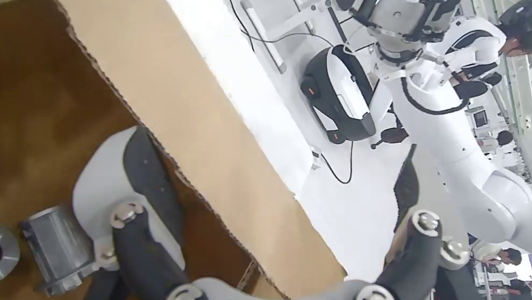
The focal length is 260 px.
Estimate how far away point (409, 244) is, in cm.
7.7
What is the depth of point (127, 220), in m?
0.07
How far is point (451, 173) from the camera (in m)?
0.41
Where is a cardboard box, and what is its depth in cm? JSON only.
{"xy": [35, 78], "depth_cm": 22.8}
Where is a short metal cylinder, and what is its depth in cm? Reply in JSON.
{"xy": [61, 248], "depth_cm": 19.3}
